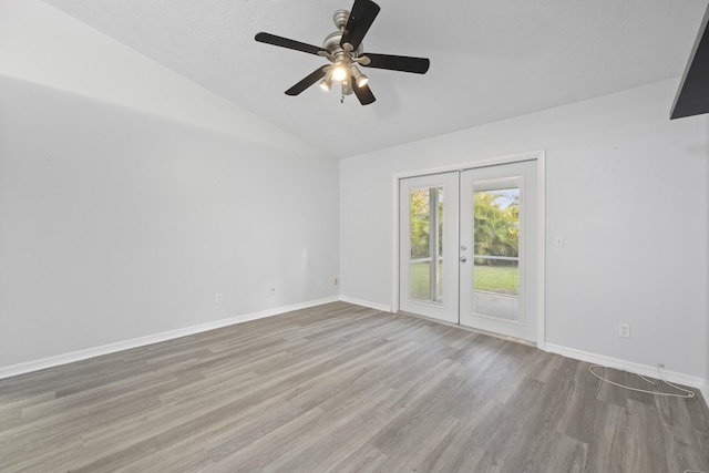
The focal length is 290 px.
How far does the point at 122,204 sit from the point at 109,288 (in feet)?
3.01

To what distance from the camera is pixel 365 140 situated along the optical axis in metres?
4.55

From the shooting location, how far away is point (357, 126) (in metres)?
4.18

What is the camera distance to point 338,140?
4.65 meters

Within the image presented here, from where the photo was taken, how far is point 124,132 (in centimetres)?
323

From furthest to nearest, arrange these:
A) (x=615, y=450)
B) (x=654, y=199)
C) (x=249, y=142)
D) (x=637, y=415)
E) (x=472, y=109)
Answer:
1. (x=249, y=142)
2. (x=472, y=109)
3. (x=654, y=199)
4. (x=637, y=415)
5. (x=615, y=450)

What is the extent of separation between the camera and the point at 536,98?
3.04 meters

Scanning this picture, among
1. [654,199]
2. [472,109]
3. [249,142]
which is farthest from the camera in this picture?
[249,142]

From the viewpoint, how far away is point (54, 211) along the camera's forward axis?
2.83 m

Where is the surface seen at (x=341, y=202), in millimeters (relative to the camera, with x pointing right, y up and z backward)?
(-237, 640, -5465)

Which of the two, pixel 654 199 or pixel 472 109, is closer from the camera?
pixel 654 199

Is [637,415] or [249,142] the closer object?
[637,415]

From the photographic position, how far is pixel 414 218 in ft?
14.8

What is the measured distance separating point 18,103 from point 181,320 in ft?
8.60

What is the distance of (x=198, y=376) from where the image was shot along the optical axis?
2643mm

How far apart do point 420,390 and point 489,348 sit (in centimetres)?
127

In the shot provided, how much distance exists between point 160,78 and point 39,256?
7.46ft

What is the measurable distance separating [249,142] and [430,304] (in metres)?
3.53

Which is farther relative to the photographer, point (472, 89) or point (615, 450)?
point (472, 89)

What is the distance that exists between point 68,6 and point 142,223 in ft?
7.01

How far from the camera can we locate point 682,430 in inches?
75.5

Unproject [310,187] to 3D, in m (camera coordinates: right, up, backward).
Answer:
(-0.75, 0.83, -5.02)

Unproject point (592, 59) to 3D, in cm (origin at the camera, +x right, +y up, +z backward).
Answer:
(199, 148, -246)
